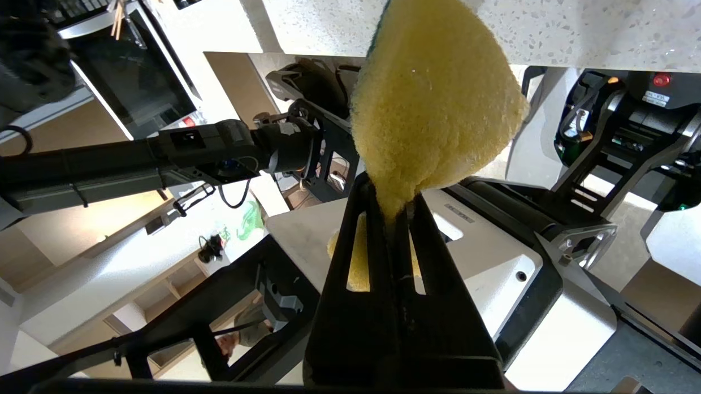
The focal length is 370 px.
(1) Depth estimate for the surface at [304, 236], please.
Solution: Maybe 316mm.
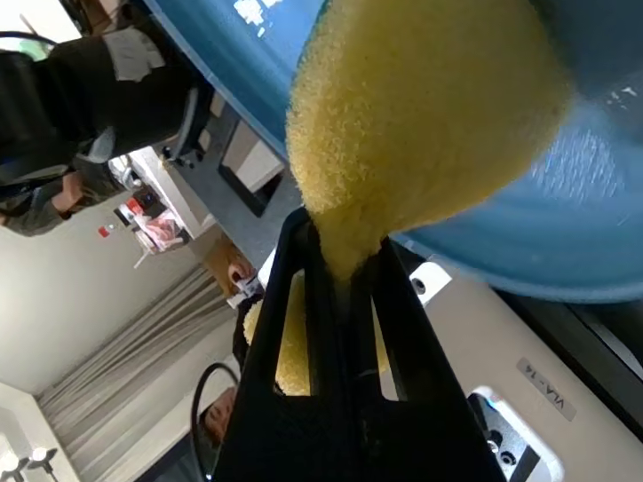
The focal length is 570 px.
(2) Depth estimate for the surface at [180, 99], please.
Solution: Maybe 397mm.
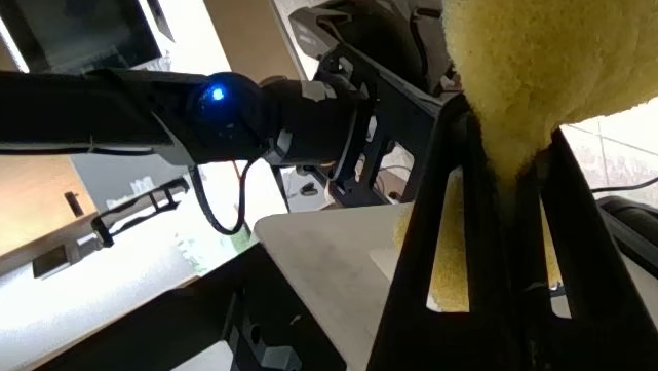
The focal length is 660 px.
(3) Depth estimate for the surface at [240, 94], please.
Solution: Maybe 597mm.
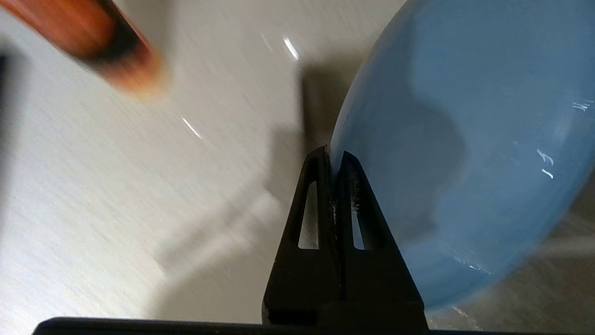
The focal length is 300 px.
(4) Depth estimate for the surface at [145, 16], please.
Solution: Maybe 310mm.
